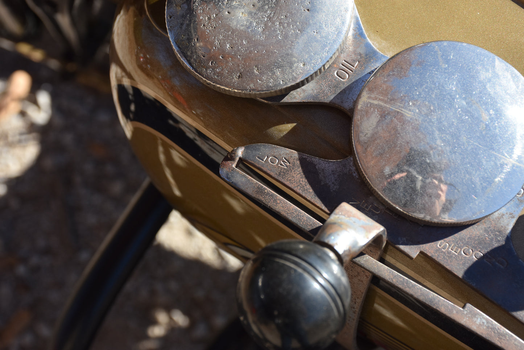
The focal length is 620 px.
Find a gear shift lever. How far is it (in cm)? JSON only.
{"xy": [305, 284], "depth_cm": 21.4}
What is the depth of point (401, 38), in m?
0.28
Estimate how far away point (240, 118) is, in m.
0.28
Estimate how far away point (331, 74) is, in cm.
26.8
